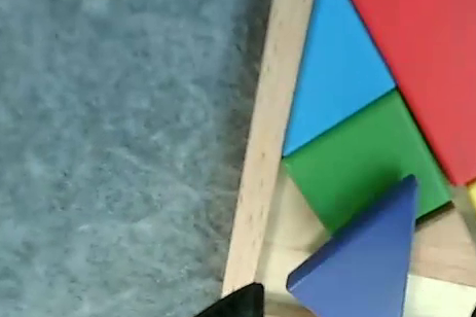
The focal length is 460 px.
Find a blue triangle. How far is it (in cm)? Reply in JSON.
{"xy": [343, 71], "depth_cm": 11.6}
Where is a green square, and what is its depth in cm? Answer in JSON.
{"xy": [345, 167], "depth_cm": 12.5}
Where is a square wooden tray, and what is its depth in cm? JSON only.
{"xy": [278, 232], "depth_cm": 14.2}
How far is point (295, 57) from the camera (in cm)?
11.4
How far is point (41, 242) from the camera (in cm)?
14.2
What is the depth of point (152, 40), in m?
0.120
